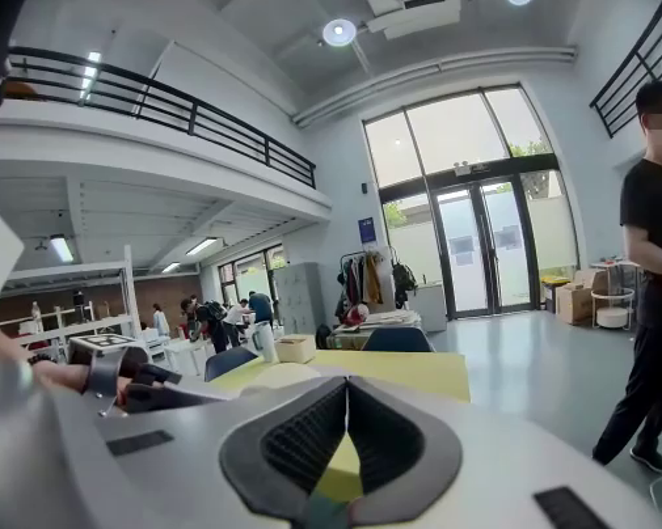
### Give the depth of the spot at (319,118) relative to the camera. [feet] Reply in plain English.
Close to 12.8 feet.

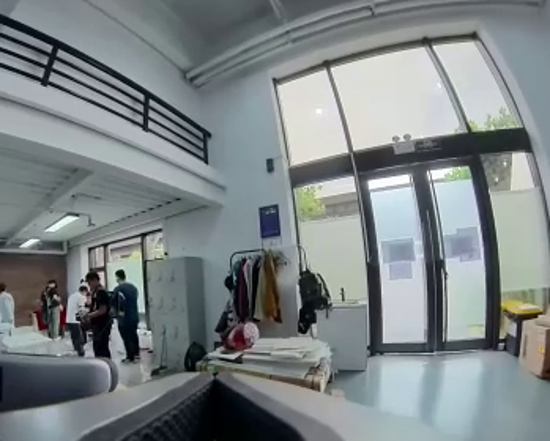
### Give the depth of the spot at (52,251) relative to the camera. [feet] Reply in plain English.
Close to 15.4 feet.

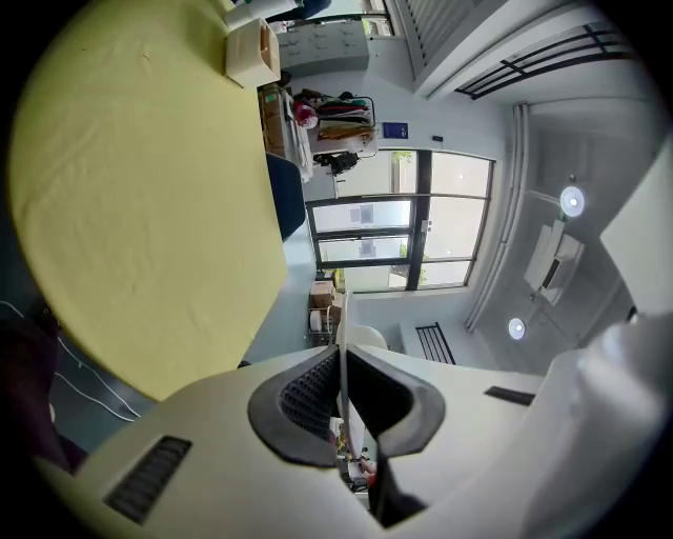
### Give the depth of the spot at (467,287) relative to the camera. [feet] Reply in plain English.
Close to 13.2 feet.

